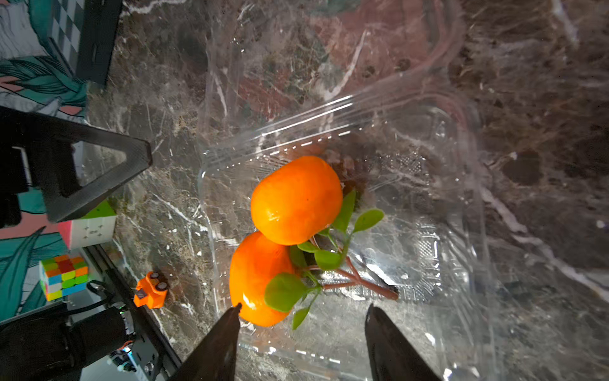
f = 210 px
Moving sideways at a steady speed, the black-and-white checkerboard located at [68, 13] would exit the picture slowest by heading which way, right or left?
[a] right
[b] left
Answer: a
Which way must the camera pan, left or right, for the black-and-white checkerboard located at [68, 13] to leave the frame without ever passing the middle?
[a] right
[b] left
Answer: a
